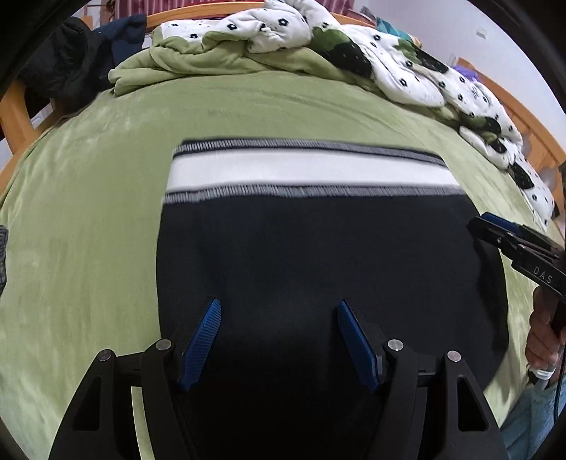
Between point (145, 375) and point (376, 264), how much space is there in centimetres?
14.0

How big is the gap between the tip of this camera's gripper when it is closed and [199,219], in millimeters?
73

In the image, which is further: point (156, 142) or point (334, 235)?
point (156, 142)

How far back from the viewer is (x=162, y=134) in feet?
0.822

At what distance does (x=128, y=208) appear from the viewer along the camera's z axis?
17.9 cm

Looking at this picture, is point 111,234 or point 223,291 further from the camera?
point 111,234

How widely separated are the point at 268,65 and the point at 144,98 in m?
0.333

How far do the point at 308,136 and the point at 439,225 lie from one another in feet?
0.672

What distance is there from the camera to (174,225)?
133 mm

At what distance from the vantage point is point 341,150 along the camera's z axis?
6.36 inches

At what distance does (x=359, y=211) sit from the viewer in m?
0.146

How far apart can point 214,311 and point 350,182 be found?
128 mm

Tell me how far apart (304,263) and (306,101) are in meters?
0.351

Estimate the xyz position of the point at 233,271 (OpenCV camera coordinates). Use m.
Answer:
(-0.027, 0.016, 0.125)

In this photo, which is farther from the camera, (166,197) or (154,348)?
(166,197)

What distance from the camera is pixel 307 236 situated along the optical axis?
0.137 meters

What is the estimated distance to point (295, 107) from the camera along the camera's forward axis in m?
0.323

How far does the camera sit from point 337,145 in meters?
0.163

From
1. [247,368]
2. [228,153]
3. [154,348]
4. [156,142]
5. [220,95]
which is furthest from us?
[220,95]

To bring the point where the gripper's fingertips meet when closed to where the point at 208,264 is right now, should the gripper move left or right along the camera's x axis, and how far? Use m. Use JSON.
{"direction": "left", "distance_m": 0.042}

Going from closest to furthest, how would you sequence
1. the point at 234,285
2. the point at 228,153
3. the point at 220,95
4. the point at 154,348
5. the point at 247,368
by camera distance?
the point at 154,348 → the point at 247,368 → the point at 234,285 → the point at 228,153 → the point at 220,95

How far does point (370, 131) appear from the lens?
0.311 m

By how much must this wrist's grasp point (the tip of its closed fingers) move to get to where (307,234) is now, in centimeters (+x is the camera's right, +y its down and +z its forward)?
(1.8, -4.1, 0.7)

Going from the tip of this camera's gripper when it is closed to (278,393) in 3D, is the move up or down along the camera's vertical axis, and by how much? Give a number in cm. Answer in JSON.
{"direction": "down", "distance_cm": 4.5}

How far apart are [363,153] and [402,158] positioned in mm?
44

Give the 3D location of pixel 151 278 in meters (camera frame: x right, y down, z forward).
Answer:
(-0.099, 0.025, 0.147)

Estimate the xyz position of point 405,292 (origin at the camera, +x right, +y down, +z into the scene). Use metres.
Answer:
(0.087, 0.032, 0.129)
